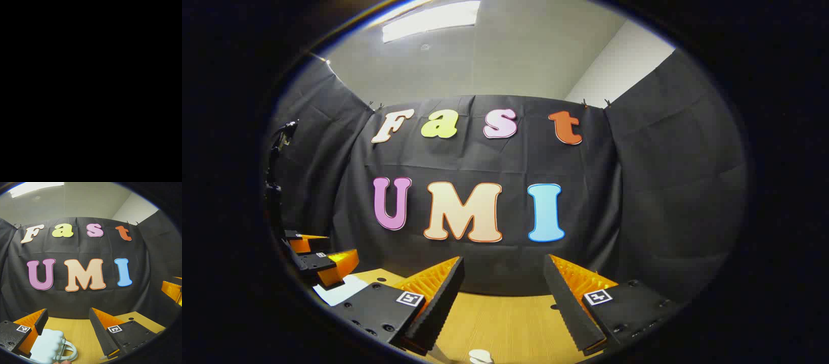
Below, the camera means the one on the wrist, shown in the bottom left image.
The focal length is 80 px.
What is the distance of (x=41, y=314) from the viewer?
0.10m

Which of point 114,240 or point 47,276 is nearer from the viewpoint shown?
point 47,276

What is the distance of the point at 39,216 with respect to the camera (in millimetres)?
1023

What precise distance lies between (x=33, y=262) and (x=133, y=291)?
1002 millimetres

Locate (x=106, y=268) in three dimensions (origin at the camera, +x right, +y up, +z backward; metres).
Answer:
(0.138, 0.049, -0.716)

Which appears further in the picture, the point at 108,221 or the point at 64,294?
the point at 108,221

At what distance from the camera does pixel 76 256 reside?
0.68m

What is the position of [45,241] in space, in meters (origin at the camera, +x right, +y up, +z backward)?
(-0.432, 0.364, -0.646)

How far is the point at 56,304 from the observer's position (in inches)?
23.72

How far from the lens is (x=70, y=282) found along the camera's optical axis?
0.64 m

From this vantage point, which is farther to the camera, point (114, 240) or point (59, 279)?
point (114, 240)

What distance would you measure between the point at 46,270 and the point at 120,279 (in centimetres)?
66.7

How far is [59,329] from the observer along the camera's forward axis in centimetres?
42.7

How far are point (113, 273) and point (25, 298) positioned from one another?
0.89m

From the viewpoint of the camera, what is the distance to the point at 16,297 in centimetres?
53.2

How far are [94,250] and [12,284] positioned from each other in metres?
0.92

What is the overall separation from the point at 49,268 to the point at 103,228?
2.480ft

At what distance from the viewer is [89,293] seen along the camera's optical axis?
660 millimetres

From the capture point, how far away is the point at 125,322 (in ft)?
0.26

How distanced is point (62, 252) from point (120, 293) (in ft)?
2.18

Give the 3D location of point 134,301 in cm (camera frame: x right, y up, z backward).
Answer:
(48.3, -32.6, -72.4)
